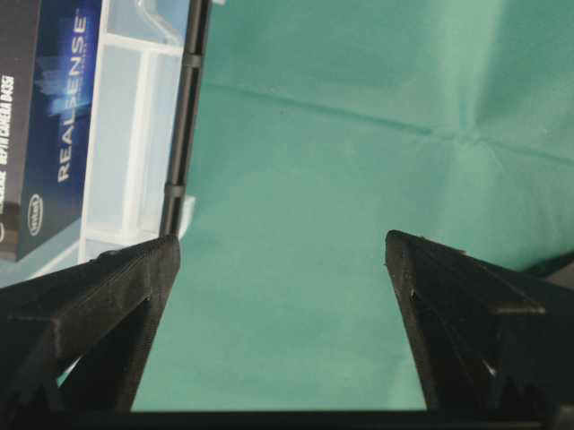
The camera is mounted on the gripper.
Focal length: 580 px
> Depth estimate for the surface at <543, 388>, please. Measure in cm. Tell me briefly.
8.0 centimetres from the camera.
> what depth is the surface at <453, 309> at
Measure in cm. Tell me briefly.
Close to 11.3 centimetres.
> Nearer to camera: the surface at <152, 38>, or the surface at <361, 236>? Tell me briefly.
I'd say the surface at <152, 38>.
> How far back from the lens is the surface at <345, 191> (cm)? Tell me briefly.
Around 37.3 centimetres.
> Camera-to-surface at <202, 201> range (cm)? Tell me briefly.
Estimated at 38.3 centimetres.
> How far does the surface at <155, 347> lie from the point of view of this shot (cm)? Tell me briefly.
Roughly 41.4 centimetres from the viewpoint.
